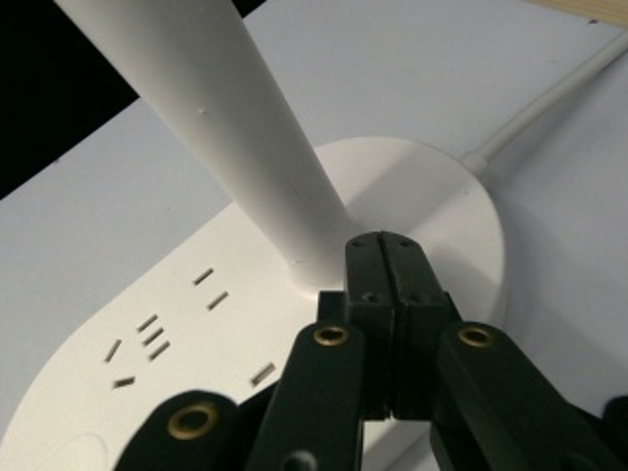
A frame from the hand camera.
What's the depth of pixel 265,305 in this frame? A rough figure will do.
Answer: Around 13 cm
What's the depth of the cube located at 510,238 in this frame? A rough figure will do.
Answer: This image doesn't seem to have a cube in it.
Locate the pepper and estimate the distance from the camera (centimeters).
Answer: I can't tell, because I don't see any pepper.
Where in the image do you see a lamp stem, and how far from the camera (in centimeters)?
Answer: 214,108, 8 cm
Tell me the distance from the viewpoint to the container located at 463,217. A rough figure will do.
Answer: The camera can't see the container from here.
